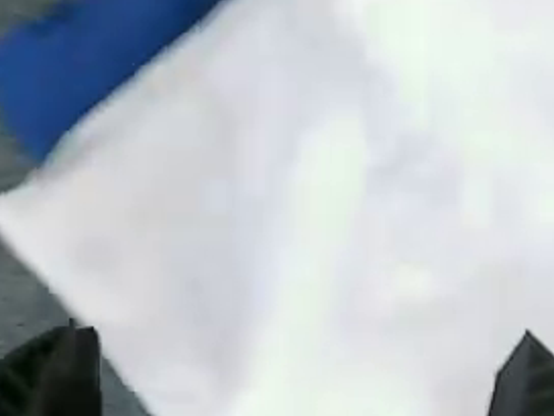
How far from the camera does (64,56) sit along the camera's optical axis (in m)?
0.269

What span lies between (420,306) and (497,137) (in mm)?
49

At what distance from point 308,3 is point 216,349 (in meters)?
0.093

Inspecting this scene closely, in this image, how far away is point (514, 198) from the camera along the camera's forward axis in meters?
0.256

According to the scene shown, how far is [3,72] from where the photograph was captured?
0.269 m

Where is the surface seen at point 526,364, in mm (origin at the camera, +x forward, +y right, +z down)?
(127, 32, 20)

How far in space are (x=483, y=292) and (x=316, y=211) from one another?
50 mm

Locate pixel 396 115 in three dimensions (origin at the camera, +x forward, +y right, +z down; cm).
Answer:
(25.0, 3.1, -2.4)

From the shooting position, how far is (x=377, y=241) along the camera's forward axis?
0.828 ft

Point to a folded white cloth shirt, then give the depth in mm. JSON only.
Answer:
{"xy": [392, 249], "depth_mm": 253}

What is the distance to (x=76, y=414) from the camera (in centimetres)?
12.4

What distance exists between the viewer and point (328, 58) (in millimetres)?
244

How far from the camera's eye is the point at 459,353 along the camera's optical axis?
0.257m

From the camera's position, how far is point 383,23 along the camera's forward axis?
0.246 meters
